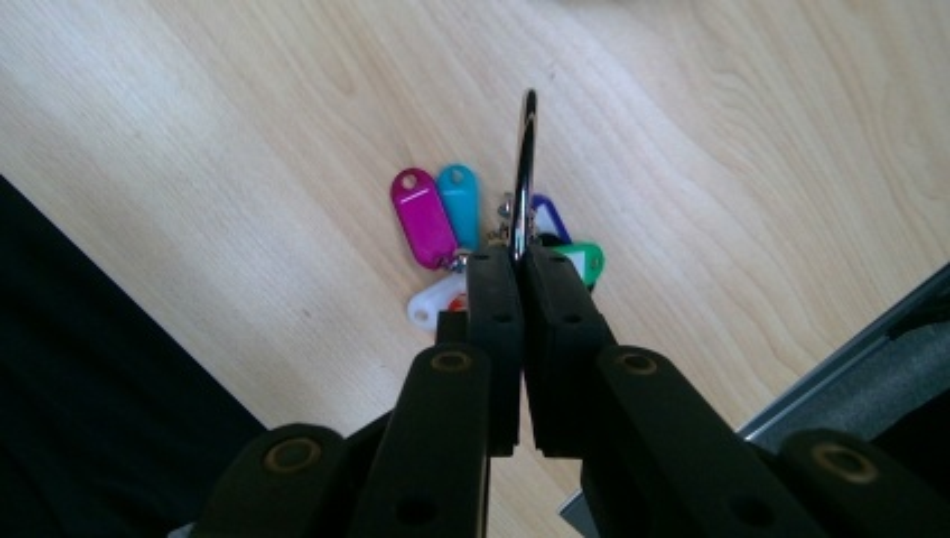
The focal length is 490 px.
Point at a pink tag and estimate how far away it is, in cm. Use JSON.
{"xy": [424, 218], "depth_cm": 21.9}
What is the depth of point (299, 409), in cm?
24.0
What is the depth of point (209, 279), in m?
0.22
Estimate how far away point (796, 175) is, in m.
0.26
